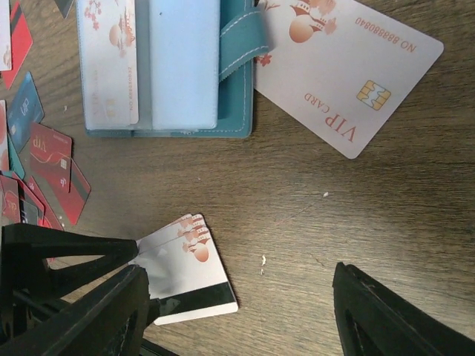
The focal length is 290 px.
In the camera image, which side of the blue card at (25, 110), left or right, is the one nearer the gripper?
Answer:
Right
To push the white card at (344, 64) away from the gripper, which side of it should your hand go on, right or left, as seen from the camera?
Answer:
Left
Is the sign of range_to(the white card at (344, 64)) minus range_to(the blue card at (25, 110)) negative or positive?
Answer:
Negative
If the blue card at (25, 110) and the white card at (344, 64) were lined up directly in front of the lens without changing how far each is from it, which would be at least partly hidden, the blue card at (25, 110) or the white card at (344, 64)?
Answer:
The blue card
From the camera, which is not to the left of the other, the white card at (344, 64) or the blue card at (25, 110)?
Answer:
The white card
